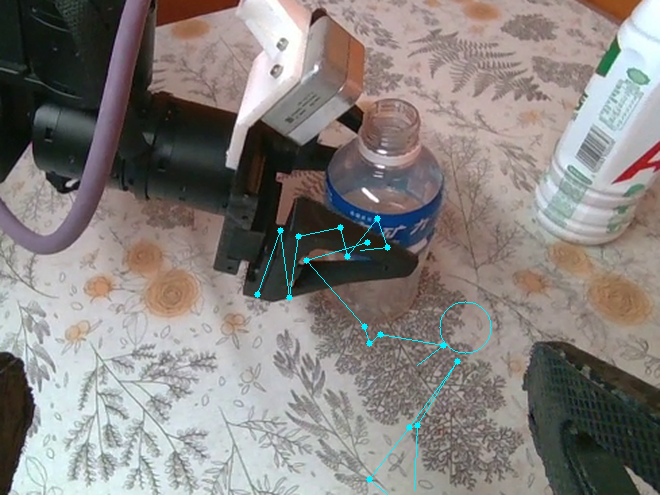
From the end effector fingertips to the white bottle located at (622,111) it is 29.8 centimetres.
